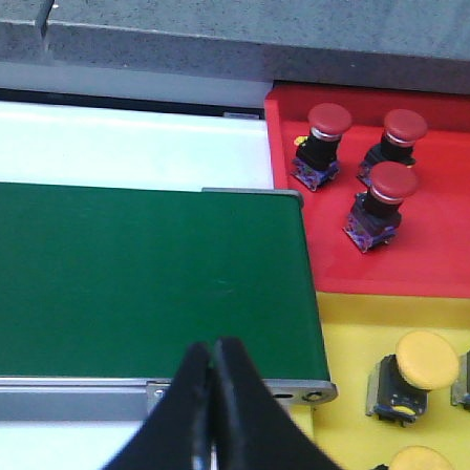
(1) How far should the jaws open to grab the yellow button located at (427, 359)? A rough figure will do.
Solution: 4 centimetres
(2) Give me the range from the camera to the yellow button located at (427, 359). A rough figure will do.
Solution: 31 centimetres
